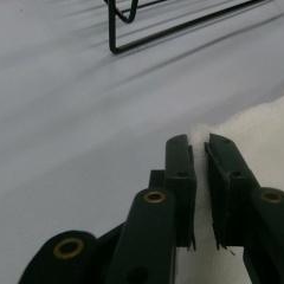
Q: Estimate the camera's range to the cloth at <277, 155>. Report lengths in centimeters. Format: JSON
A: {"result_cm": 11.9}
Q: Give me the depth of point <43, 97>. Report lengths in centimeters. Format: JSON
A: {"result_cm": 16.3}
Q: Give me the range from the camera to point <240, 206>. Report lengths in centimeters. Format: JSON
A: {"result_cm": 7.1}
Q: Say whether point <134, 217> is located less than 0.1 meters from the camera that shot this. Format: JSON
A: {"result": true}
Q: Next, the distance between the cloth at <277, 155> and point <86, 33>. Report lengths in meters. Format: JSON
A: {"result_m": 0.156}
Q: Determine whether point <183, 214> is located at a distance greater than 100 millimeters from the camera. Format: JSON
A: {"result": false}
